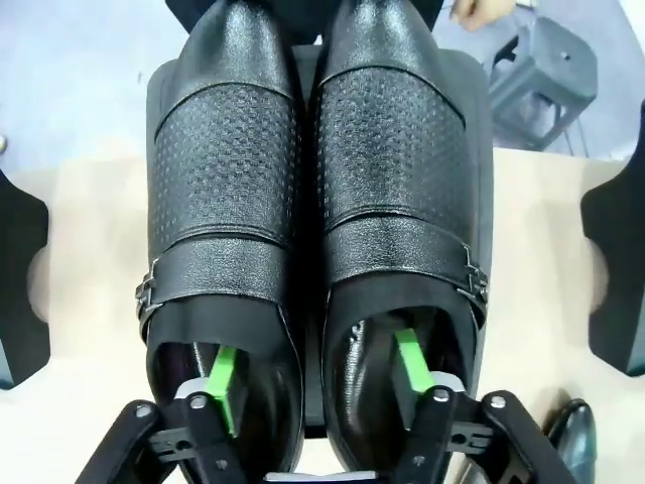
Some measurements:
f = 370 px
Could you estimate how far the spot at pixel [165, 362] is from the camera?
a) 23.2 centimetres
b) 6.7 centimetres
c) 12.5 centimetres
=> c)
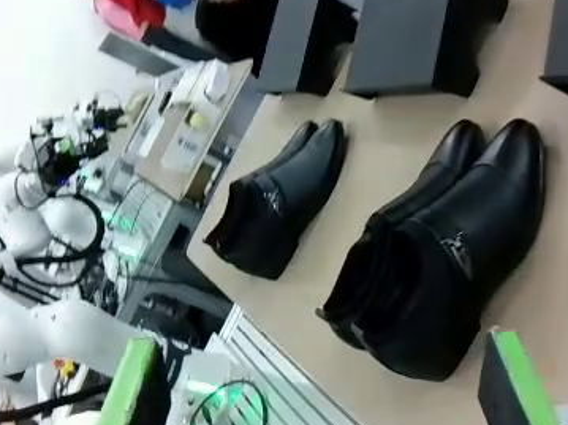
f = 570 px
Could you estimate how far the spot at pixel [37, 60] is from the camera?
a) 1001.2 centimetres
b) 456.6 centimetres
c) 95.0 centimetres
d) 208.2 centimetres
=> b)
